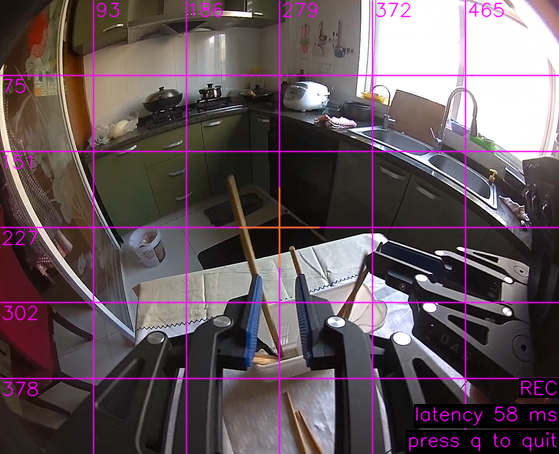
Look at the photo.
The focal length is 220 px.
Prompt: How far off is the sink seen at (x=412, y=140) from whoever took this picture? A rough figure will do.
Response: 99cm

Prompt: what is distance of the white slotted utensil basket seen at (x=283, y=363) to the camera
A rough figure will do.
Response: 17cm

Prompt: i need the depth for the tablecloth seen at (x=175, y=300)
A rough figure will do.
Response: 37cm

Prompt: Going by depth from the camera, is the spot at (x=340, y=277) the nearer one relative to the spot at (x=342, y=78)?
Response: yep

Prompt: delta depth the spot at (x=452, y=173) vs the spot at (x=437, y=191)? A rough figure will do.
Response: 16cm

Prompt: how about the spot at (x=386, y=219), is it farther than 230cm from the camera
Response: nope

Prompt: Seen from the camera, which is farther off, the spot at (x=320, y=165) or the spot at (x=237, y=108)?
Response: the spot at (x=237, y=108)

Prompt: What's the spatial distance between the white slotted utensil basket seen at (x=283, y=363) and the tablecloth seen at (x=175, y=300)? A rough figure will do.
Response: 29cm

